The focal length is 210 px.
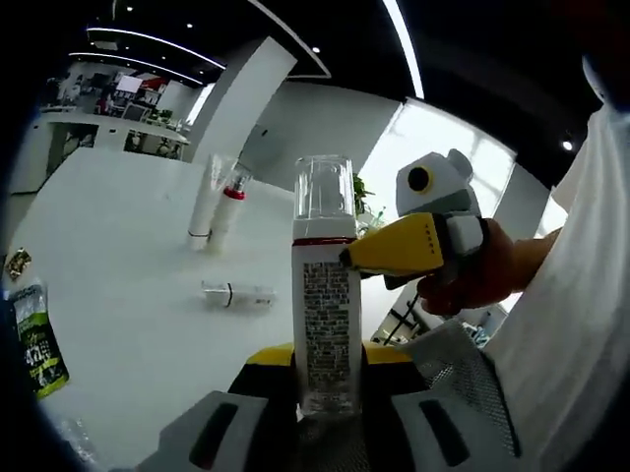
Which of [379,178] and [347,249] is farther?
[379,178]

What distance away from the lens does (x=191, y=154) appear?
2.073 metres

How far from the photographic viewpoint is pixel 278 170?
303.3cm

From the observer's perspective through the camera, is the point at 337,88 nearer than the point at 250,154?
Yes

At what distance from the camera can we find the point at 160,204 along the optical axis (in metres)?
0.395

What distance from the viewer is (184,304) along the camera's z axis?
22.7cm

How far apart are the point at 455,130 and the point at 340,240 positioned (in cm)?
306.2

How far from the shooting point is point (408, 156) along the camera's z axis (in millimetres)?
2356

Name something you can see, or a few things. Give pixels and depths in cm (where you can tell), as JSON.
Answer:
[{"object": "white table", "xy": [128, 247]}, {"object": "small packet", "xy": [17, 261]}, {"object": "white tube", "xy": [204, 202], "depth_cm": 29.9}, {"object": "small clear-capped bottle", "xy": [238, 294]}, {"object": "red-collared pump bottle", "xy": [229, 211], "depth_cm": 35.2}, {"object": "white bottle", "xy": [326, 324], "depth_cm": 8.3}]

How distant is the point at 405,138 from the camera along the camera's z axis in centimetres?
235.1

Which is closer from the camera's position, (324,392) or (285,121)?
(324,392)

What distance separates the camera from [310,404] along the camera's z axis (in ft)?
0.254

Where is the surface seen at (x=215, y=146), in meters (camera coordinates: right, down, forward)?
(-1.436, -1.336, 2.211)

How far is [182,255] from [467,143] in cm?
305.5

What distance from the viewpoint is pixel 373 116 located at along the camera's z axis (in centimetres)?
245.8

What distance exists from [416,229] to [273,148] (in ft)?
11.438

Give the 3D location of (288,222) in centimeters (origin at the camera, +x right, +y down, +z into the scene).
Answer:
(-14.3, -10.1, 81.7)

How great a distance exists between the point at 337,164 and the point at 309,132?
3233 millimetres
